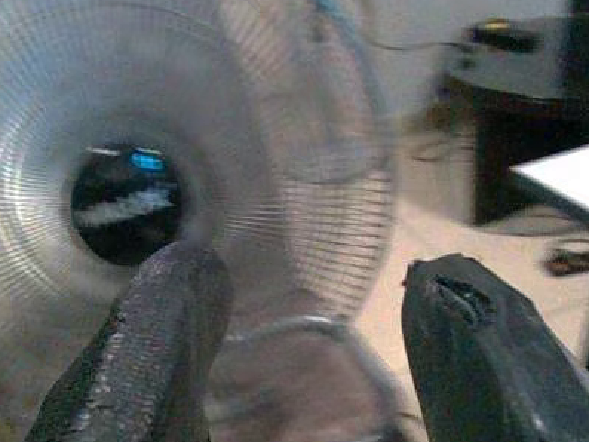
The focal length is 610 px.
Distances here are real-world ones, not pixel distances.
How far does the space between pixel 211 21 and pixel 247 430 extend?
37.0cm

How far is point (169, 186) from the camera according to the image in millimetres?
401

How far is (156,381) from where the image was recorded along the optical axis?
62mm

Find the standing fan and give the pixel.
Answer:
[104, 183]

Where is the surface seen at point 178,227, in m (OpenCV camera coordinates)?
(-0.079, 0.005, 0.408)

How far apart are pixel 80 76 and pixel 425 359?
36.4 centimetres

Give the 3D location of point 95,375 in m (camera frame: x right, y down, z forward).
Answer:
(-0.021, 0.016, 0.063)

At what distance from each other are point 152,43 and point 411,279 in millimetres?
351

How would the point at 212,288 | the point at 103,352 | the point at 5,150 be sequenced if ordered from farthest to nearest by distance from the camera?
1. the point at 5,150
2. the point at 212,288
3. the point at 103,352

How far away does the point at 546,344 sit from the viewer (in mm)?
69

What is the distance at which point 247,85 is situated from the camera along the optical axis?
41.9cm

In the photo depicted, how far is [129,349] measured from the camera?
0.216 feet

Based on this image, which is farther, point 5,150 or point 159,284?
point 5,150

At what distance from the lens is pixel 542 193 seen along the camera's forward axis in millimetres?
453

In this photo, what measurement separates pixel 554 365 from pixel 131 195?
0.357 metres

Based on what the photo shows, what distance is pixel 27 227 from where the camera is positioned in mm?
393

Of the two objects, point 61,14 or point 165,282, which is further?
point 61,14

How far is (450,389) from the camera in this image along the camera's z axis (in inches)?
3.14
